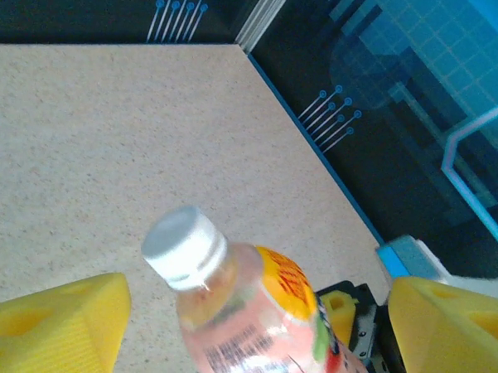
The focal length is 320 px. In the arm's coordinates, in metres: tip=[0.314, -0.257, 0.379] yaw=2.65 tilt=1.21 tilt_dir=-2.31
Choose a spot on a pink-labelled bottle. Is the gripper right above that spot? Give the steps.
Pink-labelled bottle: pixel (250, 318)
Going straight down, the gripper lands at: (176, 332)
Error right in the picture ≈ 0.022 m
Error up in the picture ≈ 0.004 m
Picture right, in the arm's axes = (cos(yaw), sin(yaw)) = (cos(2.65), sin(2.65)) = (-0.882, 0.472)
Picture up, in the arm's axes = (-sin(yaw), cos(yaw)) = (-0.472, -0.882)
Move = error right * picture right + error up * picture up = 0.022 * (-0.882, 0.472) + 0.004 * (-0.472, -0.882) = (-0.021, 0.007) m
Target = tip + move = (0.314, -0.257) + (-0.021, 0.007) = (0.293, -0.250) m
Distance to move = sqrt((-0.021)^2 + 0.007^2) = 0.022 m
Lined up (within 0.02 m)? 0.022 >= 0.02, so no
